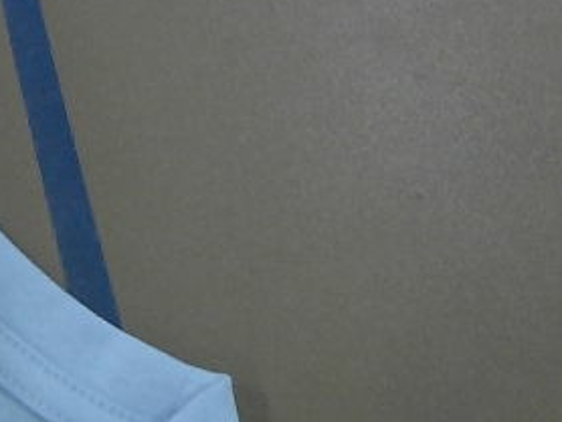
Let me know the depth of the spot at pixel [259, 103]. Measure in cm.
From the lens, the spot at pixel [259, 103] is about 23.3 centimeters away.
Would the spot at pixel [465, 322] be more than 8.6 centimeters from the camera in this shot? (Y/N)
Y
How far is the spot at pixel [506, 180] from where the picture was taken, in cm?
The spot at pixel [506, 180] has a depth from the camera of 22.1 centimeters.
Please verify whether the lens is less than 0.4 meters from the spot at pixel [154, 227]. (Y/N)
Y
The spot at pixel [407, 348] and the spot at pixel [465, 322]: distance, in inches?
As the crow flies, the spot at pixel [407, 348] to the spot at pixel [465, 322] is 0.6 inches.
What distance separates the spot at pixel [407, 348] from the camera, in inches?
The distance between the lens and the spot at pixel [407, 348] is 8.1 inches.
